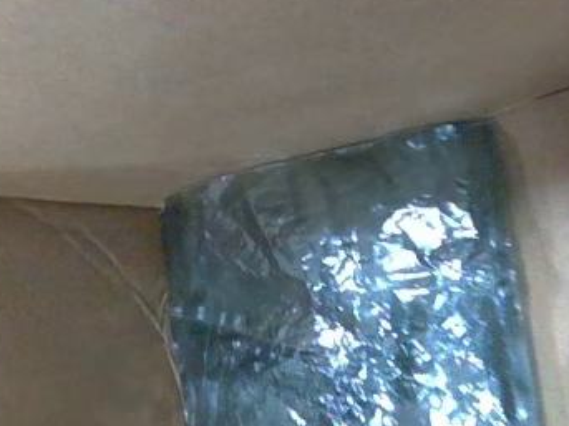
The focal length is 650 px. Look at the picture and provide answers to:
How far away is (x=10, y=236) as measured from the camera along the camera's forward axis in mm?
263

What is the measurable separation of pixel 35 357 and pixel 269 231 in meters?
0.11

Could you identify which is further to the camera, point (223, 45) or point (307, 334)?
point (307, 334)

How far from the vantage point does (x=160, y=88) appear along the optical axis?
17.4 cm

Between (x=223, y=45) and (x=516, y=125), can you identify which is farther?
(x=516, y=125)

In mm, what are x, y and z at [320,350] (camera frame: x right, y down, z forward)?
(13, 51, 242)

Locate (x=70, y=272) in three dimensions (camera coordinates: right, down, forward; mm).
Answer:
(-91, 25, 279)

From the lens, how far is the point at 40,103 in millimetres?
178

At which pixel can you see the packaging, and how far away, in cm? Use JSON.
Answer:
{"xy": [350, 367], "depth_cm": 23.4}

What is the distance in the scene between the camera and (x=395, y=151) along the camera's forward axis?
0.779ft

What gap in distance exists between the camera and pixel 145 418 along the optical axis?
292 millimetres

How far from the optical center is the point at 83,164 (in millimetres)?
236

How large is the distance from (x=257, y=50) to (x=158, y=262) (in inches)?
6.81

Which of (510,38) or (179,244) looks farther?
(179,244)

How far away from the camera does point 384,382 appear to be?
22.6 cm

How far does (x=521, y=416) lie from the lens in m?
0.20

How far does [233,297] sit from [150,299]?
5.1 cm

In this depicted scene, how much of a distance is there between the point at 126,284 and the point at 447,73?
18.0 centimetres
